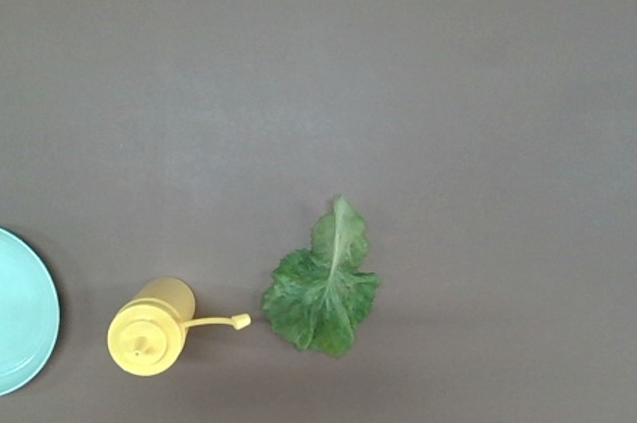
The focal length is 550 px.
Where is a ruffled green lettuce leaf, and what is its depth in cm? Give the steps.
Location: (323, 288)
Edge pixels: (285, 340), (368, 244)
Apparent size = √((368 − 285)² + (340 − 244)²) = 127 px
True size ≈ 13.8 cm
Depth = focal length × true size / apparent size = 550 × 13.8 / 127 = 59.8 cm
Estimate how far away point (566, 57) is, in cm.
57.5
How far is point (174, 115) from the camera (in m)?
0.589
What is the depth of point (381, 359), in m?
0.621
